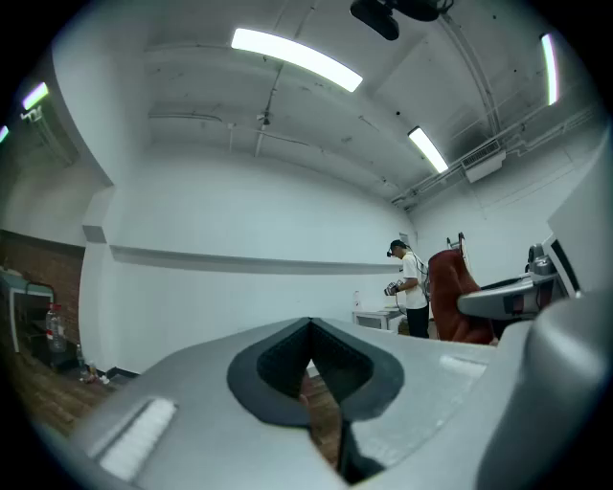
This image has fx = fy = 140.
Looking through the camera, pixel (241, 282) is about 4.8 feet away.
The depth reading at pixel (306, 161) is 6.9 feet.
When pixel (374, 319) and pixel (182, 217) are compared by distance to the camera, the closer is pixel (182, 217).
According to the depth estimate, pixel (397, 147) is 6.4 feet from the camera.
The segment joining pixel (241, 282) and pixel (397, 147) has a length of 10.2 feet.
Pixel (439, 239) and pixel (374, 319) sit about 7.9 feet from each other.
